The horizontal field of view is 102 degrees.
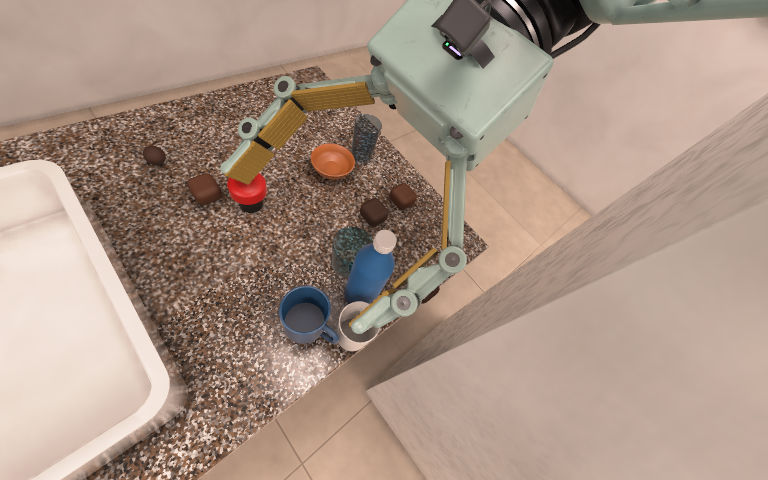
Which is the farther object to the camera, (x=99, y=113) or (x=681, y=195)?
(x=99, y=113)

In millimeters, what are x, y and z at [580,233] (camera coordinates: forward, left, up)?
(702, -438, 14)

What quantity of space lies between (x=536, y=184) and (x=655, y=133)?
71.6 cm

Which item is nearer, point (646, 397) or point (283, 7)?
point (646, 397)

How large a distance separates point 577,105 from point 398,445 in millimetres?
2250

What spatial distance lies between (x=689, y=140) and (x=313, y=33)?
2.493 metres

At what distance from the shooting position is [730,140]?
41.4cm

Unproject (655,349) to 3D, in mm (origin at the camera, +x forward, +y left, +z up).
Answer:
(298, -257, -104)

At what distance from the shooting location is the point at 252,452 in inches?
47.49

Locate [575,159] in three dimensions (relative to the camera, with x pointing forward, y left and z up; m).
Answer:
(2.232, -1.357, 0.571)

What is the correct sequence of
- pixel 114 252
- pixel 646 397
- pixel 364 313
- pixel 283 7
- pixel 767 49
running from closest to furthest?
pixel 364 313 < pixel 646 397 < pixel 114 252 < pixel 767 49 < pixel 283 7

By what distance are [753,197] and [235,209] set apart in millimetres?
788

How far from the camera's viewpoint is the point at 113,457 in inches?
18.42

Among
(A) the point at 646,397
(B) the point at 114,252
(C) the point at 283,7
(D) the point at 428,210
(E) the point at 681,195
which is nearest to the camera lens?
(A) the point at 646,397

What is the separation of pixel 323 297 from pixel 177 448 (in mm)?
323

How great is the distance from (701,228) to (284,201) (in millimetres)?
724

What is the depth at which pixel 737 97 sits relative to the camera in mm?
1533

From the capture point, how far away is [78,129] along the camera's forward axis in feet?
2.420

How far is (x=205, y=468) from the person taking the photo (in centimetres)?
49.7

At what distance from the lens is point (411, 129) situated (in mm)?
2345

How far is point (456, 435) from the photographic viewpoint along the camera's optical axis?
0.800 m

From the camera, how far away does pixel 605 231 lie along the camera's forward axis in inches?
19.71

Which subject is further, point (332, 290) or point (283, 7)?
point (283, 7)
